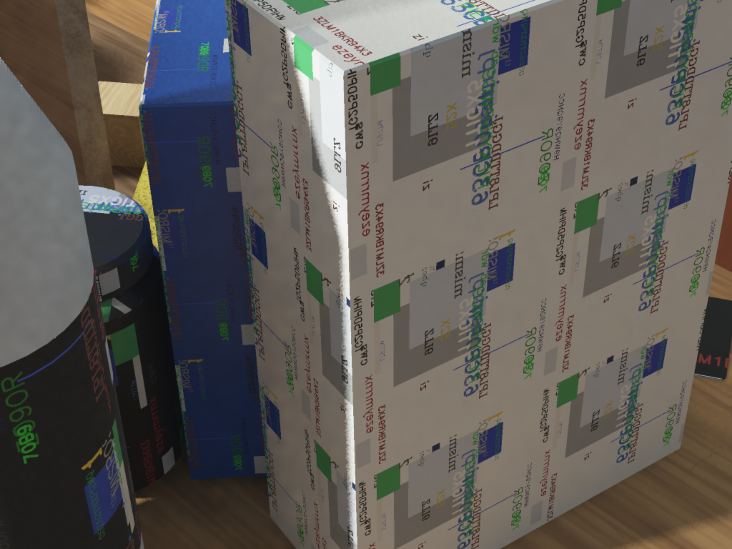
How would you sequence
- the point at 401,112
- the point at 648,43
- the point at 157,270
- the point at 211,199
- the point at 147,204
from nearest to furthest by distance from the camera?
the point at 401,112 < the point at 648,43 < the point at 211,199 < the point at 157,270 < the point at 147,204

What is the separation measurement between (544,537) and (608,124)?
0.17 m

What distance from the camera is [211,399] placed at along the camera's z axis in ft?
1.59

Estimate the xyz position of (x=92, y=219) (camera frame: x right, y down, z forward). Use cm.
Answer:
(-9.5, -1.9, 46.0)

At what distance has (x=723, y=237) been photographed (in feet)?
5.63

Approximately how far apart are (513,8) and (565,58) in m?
0.03

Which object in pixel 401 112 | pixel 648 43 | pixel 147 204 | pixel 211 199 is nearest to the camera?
pixel 401 112

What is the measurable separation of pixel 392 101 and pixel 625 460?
221 millimetres

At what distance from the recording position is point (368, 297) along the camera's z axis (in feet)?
1.22

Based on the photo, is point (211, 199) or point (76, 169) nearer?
point (211, 199)

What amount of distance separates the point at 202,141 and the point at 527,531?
0.626 ft

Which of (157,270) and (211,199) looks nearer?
(211,199)

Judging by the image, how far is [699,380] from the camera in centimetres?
55.5

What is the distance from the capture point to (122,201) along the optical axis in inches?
18.45

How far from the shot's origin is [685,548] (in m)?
0.48

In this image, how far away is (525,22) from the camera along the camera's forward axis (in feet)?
1.15

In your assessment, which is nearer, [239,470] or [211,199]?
[211,199]

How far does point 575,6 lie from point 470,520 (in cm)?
19.1

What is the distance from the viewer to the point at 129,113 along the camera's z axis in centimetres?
66.6

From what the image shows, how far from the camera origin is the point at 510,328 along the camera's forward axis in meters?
0.42

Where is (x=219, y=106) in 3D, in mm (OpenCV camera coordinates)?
(-45, -52, 409)

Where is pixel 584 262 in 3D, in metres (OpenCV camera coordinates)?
(0.070, -0.004, 0.422)

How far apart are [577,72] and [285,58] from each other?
84 millimetres
